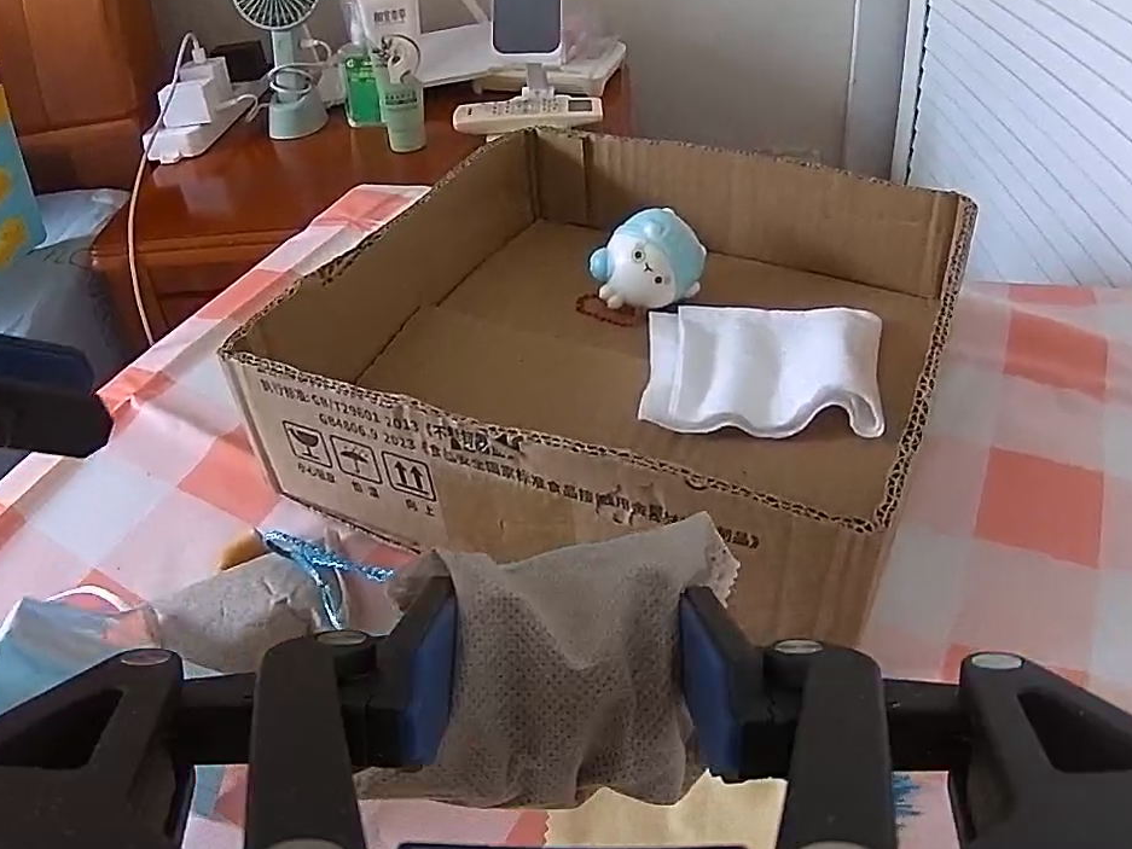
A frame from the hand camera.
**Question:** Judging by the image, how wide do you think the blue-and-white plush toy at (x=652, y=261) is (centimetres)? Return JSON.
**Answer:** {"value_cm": 5.2}

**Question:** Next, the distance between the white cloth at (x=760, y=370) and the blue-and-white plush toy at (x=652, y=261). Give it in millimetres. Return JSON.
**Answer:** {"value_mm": 75}

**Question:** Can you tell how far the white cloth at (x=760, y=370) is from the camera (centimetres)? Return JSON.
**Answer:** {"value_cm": 38.0}

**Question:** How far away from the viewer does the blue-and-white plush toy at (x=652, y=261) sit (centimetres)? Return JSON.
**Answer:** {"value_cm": 41.4}

